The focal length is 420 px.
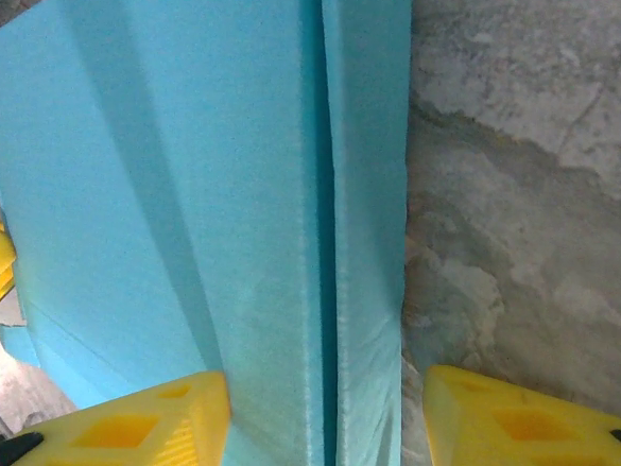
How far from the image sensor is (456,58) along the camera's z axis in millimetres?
79

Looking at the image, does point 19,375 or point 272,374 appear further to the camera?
point 19,375

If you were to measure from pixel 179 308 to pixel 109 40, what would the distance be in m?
0.073

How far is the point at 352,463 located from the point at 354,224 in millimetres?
50

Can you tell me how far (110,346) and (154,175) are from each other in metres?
0.075

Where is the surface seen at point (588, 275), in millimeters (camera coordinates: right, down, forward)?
(48, 7, 70)

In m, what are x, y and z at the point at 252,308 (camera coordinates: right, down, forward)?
(-0.012, 0.016, 0.087)

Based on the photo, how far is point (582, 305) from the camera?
0.072 metres

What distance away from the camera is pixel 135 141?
10.9cm

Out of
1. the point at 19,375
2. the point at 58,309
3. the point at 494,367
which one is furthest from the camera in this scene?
the point at 19,375

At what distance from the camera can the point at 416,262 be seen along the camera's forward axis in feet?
0.302

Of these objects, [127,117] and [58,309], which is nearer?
[127,117]

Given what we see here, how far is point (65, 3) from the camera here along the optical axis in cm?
12.2

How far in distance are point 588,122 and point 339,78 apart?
4.2 centimetres

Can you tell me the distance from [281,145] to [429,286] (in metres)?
0.045

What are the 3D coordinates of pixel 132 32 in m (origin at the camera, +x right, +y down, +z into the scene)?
(-0.044, -0.049, 0.102)

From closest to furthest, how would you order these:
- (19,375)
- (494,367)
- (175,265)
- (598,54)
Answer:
1. (598,54)
2. (494,367)
3. (175,265)
4. (19,375)

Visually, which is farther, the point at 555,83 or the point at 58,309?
the point at 58,309

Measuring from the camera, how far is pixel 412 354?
0.097 m

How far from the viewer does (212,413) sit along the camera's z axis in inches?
3.32

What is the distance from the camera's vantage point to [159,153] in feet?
0.333

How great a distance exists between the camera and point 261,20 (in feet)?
0.234

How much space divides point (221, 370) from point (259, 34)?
6.9 cm
